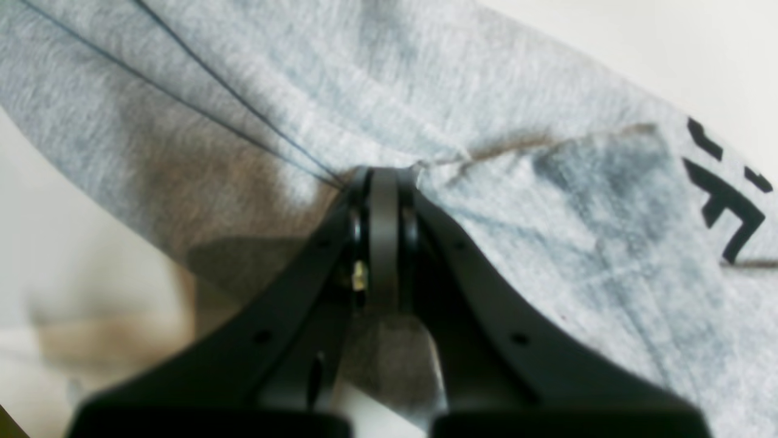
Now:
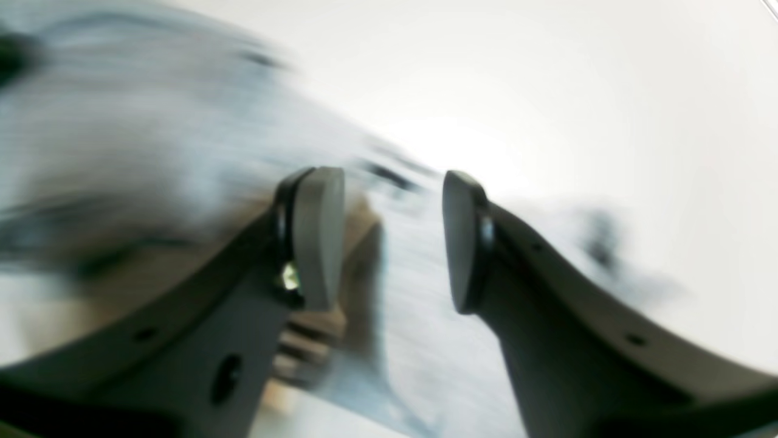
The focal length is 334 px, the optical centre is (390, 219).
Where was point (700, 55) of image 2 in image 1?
out of view
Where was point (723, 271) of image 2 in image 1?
out of view
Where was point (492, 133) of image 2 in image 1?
[775, 79]
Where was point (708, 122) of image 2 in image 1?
out of view
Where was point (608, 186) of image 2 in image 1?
out of view
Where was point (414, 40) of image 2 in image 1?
out of view
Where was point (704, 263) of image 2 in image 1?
out of view
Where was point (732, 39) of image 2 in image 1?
out of view
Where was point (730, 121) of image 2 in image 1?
out of view
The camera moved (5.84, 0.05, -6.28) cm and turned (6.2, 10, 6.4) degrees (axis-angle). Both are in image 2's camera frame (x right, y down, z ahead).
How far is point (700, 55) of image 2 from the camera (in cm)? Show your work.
Same point in image 1: out of view, so can't triangulate
Depth by eye ≈ 28.6 cm
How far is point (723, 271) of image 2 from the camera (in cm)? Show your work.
Same point in image 1: out of view, so can't triangulate
Depth by eye ≈ 26.3 cm
